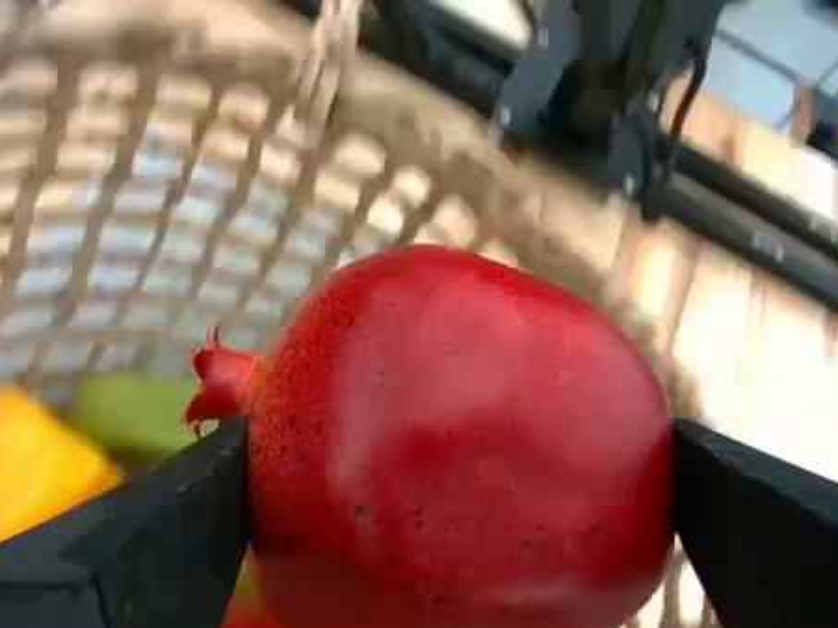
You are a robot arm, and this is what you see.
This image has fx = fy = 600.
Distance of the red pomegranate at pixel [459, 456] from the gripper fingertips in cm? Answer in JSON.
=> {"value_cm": 2.5}
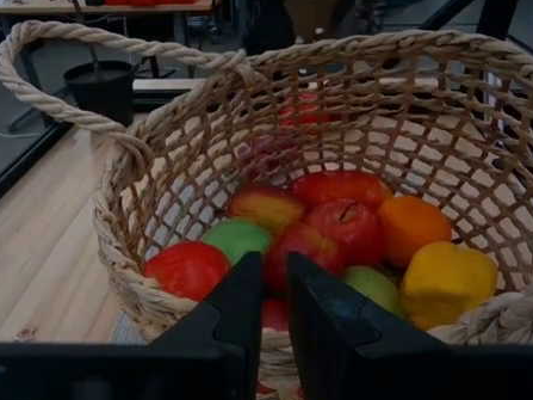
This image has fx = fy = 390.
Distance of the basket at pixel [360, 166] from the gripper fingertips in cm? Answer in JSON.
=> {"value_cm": 30.1}
